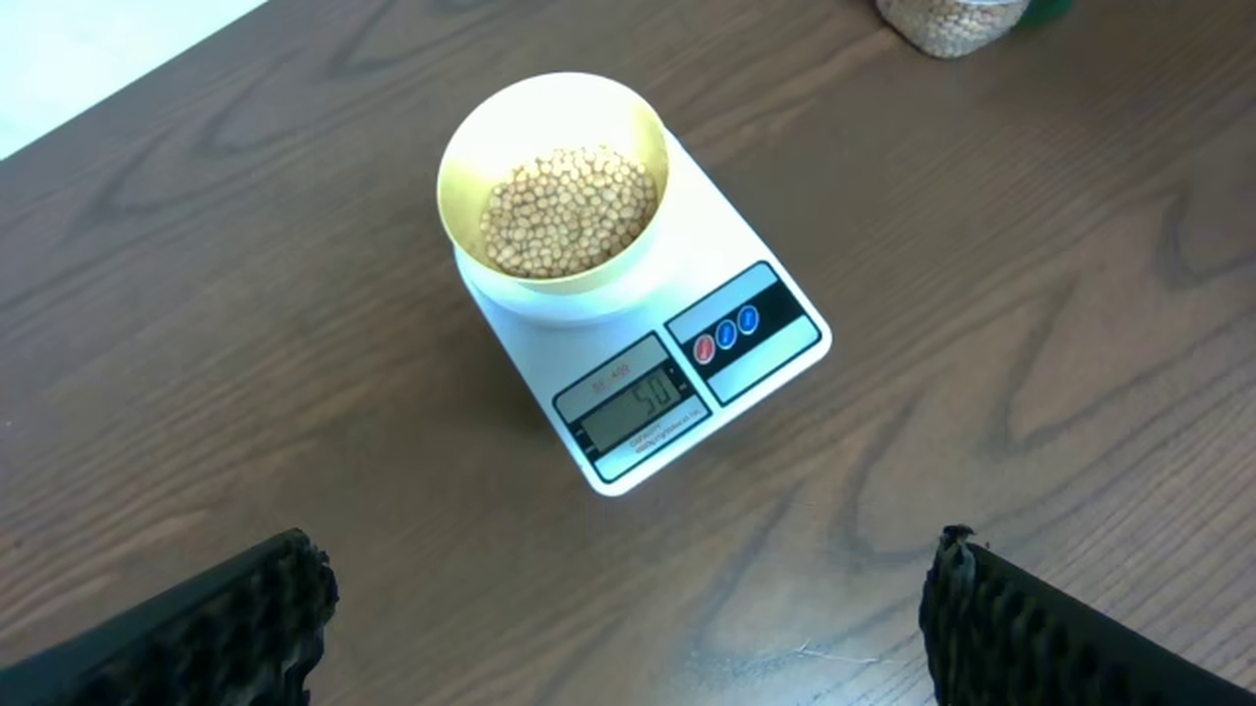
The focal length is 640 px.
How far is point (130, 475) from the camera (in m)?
0.38
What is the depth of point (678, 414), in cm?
33.4
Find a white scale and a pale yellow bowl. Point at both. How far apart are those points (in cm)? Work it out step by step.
White scale: pixel (756, 336), depth ~ 34.2 cm
Pale yellow bowl: pixel (570, 112), depth ~ 34.3 cm
Gap in the image plane ~ 15.7 cm
Depth gap = 34.3 - 34.2 = 0.1 cm
Distance = sqrt(gap in the image plane**2 + depth gap**2) = sqrt(15.7**2 + 0.1**2) = 15.7 cm
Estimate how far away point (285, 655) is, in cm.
8.5
